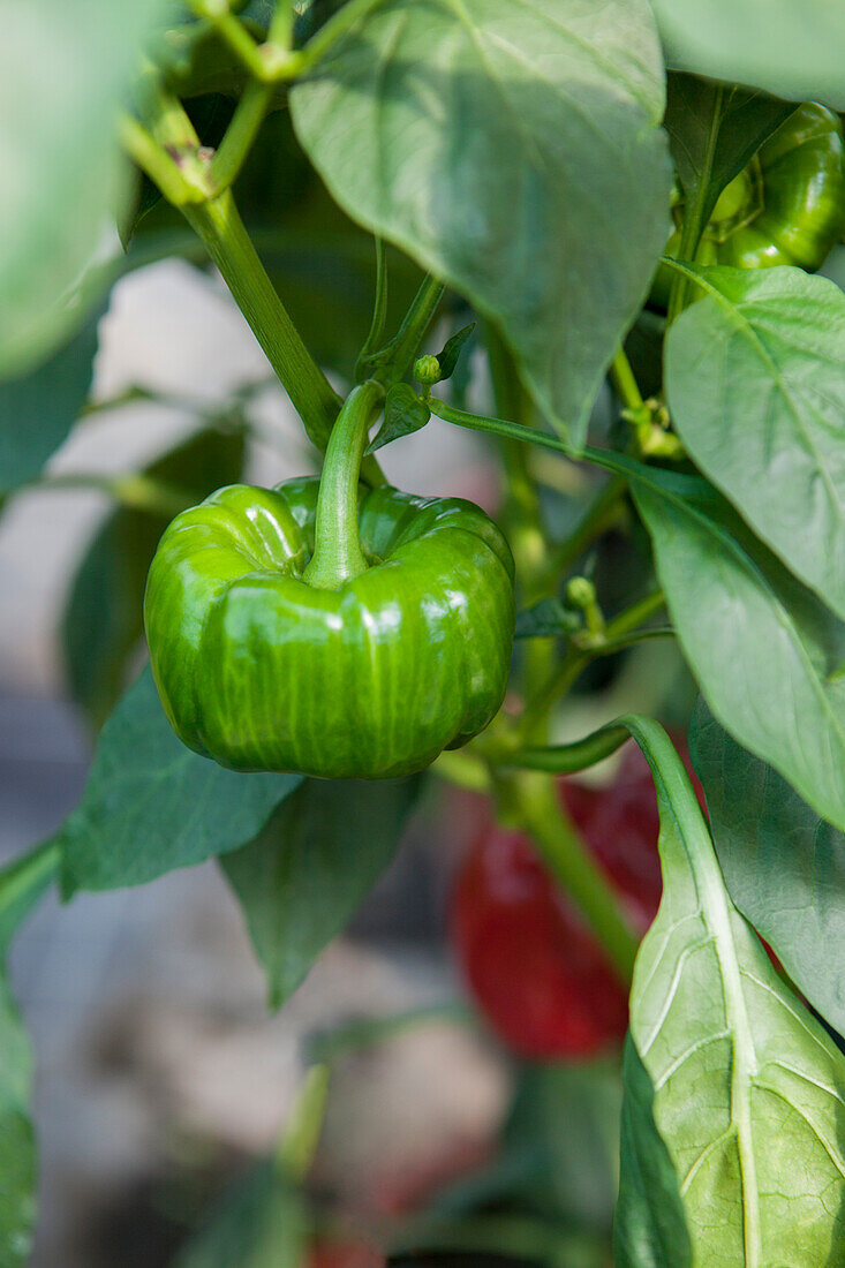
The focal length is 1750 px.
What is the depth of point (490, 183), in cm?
29.9
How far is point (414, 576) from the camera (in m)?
0.329
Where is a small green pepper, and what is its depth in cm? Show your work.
Location: (331, 619)
Opposite edges: (149, 634), (510, 608)
Size in pixels = sqrt((510 - 149)^2 + (634 - 608)^2) = 362 px
Real size: about 6.9 cm
Depth = focal length * real size / size in pixels = 1750 * 6.9 / 362 = 33.4 cm
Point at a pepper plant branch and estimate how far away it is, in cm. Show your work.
Location: (243, 281)
Opposite edges: (129, 117), (370, 482)
Size in pixels = sqrt((370 - 129)^2 + (482 - 117)^2) = 437 px
Real size: about 8.5 cm
Depth = focal length * real size / size in pixels = 1750 * 8.5 / 437 = 34.0 cm
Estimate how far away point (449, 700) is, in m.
0.332
